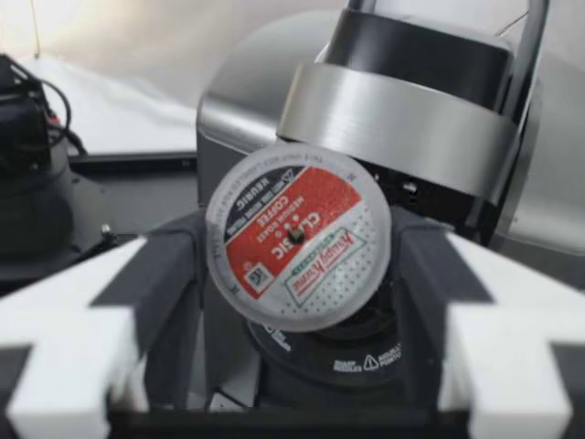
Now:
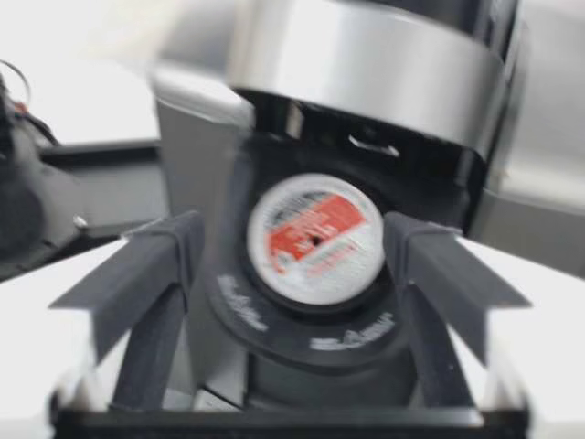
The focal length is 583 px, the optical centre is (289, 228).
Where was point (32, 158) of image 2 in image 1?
[65, 169]
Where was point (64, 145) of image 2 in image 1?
[92, 154]
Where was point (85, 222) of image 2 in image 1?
[111, 229]
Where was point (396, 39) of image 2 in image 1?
[425, 109]
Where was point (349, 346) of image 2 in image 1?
[366, 368]
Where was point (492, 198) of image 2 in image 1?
[501, 238]
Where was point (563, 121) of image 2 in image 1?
[568, 171]
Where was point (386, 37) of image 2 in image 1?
[417, 106]
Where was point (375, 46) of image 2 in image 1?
[407, 113]
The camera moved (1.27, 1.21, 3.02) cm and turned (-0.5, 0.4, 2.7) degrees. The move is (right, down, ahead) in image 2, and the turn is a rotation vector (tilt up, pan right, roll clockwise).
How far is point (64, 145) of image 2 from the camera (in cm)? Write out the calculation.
Match in image 1: (92, 154)
Lens distortion: small
With the camera's turn undone = (92, 154) rotated by (0.5, -0.4, -2.7) degrees = (84, 158)
Shift in x = 84 - 64 = 20 px
Pixels from centre = 84 - 289 = -205 px
Depth = (focal length * move right - pixels from centre * move ahead) / shift = (583 * 1.27 - (-205) * 3.02) / 20 = (740.41 - (-619.1)) / 20 = 1359.51 / 20 = 68.0 cm
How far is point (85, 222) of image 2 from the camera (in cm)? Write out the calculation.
Match in image 1: (111, 229)
Lens distortion: small
With the camera's turn undone = (111, 229) rotated by (0.5, -0.4, -2.7) degrees = (107, 232)
Shift in x = 107 - 85 = 22 px
Pixels from centre = 107 - 289 = -182 px
Depth = (focal length * move right - pixels from centre * move ahead) / shift = (583 * 1.27 - (-182) * 3.02) / 22 = (740.41 - (-549.64)) / 22 = 1290.05 / 22 = 58.6 cm
